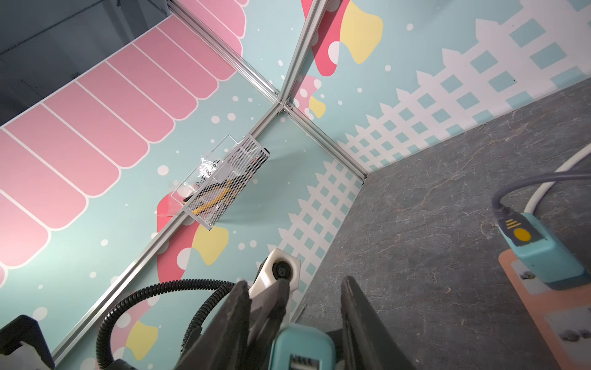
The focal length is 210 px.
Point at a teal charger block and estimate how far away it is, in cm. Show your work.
Position in the image: (300, 341)
Edge pixels: (272, 346), (334, 346)
Size in pixels = 334 − 272 = 62 px
Physical size ≈ 2.5 cm
Depth = focal length × physical size / size in pixels = 210 × 2.5 / 62 = 8.5 cm
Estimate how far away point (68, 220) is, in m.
0.55
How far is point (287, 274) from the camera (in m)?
0.19
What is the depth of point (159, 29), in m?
0.73
